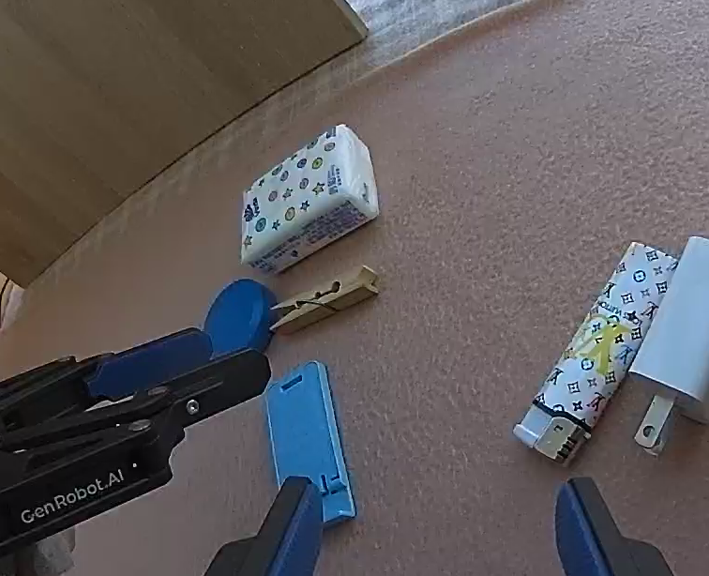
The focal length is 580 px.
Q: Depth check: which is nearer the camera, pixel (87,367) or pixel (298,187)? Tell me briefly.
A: Pixel (87,367) is closer to the camera.
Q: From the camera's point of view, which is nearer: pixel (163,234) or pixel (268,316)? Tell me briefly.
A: Pixel (268,316), I think.
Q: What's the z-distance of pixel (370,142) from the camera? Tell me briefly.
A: 32.0 cm from the camera.
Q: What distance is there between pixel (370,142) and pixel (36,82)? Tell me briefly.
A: Estimated: 32.2 cm.
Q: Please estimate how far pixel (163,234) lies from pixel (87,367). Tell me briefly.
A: I'd say 23.2 cm.
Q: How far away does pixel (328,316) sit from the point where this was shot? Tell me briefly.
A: Estimated at 28.1 cm.
